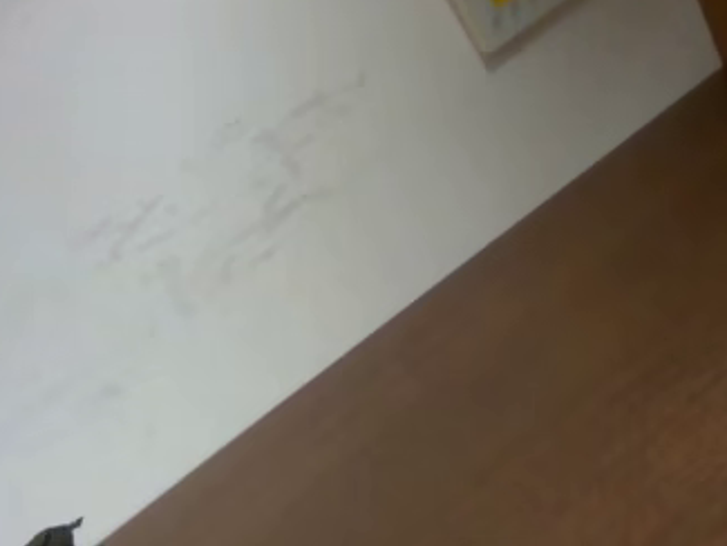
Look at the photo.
Straight-line distance, point (441, 271) to point (591, 251) in inches? 6.2 in
Can you measure point (309, 477) to point (323, 204) in inches? 9.0 in
Next, the distance between point (211, 363) and point (457, 189). Answer in inches. 10.2 in
What's the z-distance of point (457, 189) from the camera in inches? 25.3 in
